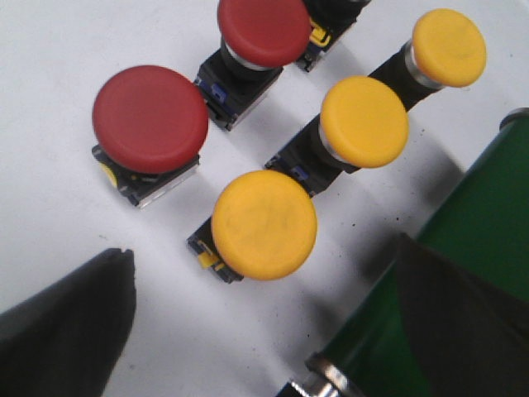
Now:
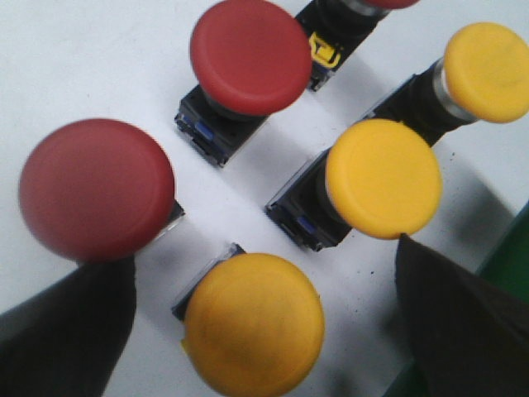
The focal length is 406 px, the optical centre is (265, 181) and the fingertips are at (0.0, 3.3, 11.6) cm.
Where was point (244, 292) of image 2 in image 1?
[258, 195]
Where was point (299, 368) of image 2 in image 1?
[299, 255]
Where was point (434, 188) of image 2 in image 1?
[403, 129]
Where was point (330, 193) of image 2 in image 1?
[323, 132]
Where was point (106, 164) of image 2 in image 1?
[157, 96]
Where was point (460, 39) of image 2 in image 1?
[424, 21]
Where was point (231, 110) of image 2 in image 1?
[246, 64]
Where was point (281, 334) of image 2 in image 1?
[285, 228]
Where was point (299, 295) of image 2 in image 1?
[299, 201]
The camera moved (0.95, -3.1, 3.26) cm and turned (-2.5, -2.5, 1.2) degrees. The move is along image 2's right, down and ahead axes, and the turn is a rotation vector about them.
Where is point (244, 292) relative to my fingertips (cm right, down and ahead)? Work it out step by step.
Match in image 1: (258, 195)
Lens distortion: small
Corrected for the turn = (258, 195) rotated by (2.5, 2.5, -1.2) degrees = (276, 177)
Disparity in y = 177 - 292 = -115 px
Pixels from centre = 177 - 181 = -4 px
Depth = (focal length × move down - pixels from centre × move ahead) / disparity = (406 × (-3.1) - (-4) × 3.26) / (-115) = (-1258.6 - (-13.04)) / (-115) = -1245.56 / (-115) = 10.8 cm
Right of the camera = (x - centre x) × depth / focal length = (244 - 265) × 10.8 / 406 = -0.6 cm
Down from the camera = (y - centre y) × depth / focal length = (292 - 181) × 10.8 / 406 = 3.0 cm
From the fingertips = (right, down, depth) - fingertips = (-0.6, 3.0, 10.8) - (0.0, 3.3, 11.6) = (-0.6, -0.3, -0.8) cm
Between the fingers? yes
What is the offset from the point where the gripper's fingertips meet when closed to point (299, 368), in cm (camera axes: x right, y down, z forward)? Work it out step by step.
Match in image 1: (299, 255)
Lens distortion: small
Corrected for the turn = (299, 255) rotated by (2.5, 2.5, -1.2) degrees = (318, 236)
Disparity in y = 236 - 368 = -132 px
Pixels from centre = 236 - 181 = 55 px
Depth = (focal length × move down - pixels from centre × move ahead) / disparity = (406 × (-3.1) - 55 × 3.26) / (-132) = (-1258.6 - 179.3) / (-132) = -1437.9 / (-132) = 10.9 cm
Right of the camera = (x - centre x) × depth / focal length = (299 - 265) × 10.9 / 406 = 0.9 cm
Down from the camera = (y - centre y) × depth / focal length = (368 - 181) × 10.9 / 406 = 5.0 cm
From the fingertips = (right, down, depth) - fingertips = (0.9, 5.0, 10.9) - (0.0, 3.3, 11.6) = (0.9, 1.7, -0.7) cm
Between the fingers? maybe
